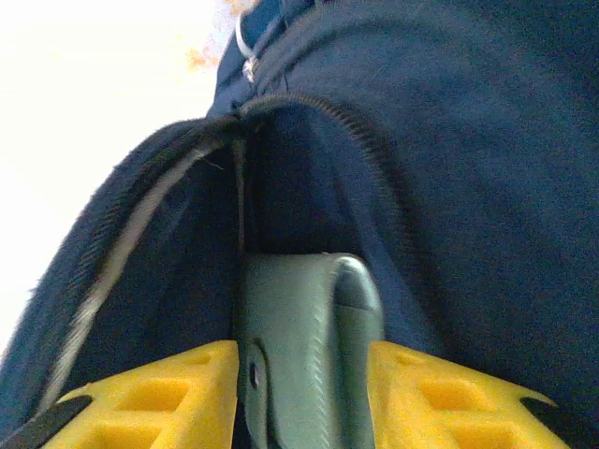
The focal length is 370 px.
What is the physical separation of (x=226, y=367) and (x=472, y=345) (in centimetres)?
5.4

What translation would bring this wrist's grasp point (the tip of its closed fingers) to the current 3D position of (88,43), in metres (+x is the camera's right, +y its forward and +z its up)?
(-0.191, 0.228, 0.193)

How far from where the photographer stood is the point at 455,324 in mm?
83

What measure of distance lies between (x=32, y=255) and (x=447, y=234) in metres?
0.70

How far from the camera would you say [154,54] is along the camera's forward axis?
0.35 m

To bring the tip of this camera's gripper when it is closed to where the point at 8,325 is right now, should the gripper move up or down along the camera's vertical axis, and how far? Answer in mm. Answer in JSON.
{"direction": "down", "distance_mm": 153}

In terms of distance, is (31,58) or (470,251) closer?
(470,251)

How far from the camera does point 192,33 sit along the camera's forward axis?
1.125 ft

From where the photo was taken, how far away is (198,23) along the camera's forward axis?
1.104 ft

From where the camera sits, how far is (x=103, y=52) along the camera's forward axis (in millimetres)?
333

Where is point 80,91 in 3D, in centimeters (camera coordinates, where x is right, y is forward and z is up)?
(-22.1, 36.0, 12.9)

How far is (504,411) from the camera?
0.198 feet

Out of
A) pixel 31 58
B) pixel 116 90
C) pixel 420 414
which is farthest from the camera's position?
pixel 116 90

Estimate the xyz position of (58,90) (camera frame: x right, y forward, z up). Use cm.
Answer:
(-23.7, 35.1, 12.7)

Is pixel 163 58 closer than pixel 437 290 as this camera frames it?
No

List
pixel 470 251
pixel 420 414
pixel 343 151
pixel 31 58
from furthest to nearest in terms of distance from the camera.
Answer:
1. pixel 31 58
2. pixel 343 151
3. pixel 470 251
4. pixel 420 414

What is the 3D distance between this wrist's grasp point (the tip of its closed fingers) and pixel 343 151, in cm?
5.9

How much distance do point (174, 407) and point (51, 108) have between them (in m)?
0.40

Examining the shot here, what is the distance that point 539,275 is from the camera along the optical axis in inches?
2.79

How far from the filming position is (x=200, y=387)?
6.7 cm

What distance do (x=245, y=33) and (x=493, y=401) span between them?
0.802 feet

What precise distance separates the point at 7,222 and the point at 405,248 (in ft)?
1.95

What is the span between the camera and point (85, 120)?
1.287 ft

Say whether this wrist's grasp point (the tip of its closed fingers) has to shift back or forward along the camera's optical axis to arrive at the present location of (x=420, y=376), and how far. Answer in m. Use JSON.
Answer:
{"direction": "back", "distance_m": 0.022}

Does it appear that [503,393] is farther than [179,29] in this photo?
No

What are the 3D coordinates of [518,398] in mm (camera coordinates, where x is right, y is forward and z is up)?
(38, 63, -31)
